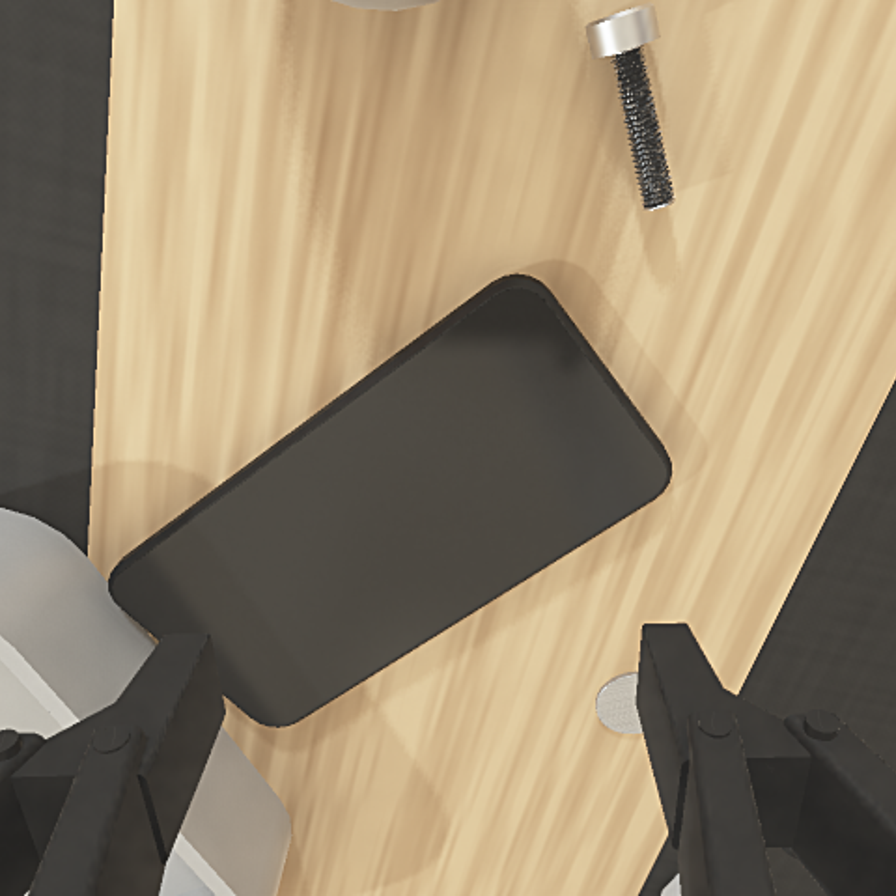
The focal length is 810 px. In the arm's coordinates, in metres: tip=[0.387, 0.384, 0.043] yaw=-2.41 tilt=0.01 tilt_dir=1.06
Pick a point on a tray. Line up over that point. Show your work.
Tray: pixel (68, 669)
Going straight down, the gripper lands at: (450, 452)
Offset right in the picture: about -0.103 m
Offset up in the picture: about -0.052 m
Picture right, in the arm's axes = (cos(yaw), sin(yaw)) = (cos(-2.41), sin(-2.41)) = (-0.744, -0.668)
Picture up, in the arm's axes = (-sin(yaw), cos(yaw)) = (0.668, -0.744)
Move = offset right * picture right + offset up * picture up = -0.103 * (-0.744, -0.668) + (-0.052) * (0.668, -0.744) = (0.042, 0.107) m
Goal = tip + move = (0.387, 0.384) + (0.042, 0.107) = (0.429, 0.491) m
Length of the move = sqrt(0.042^2 + 0.107^2) = 0.115 m
Lined up to begin with (within 0.02 m)? 0.115 >= 0.02, so no
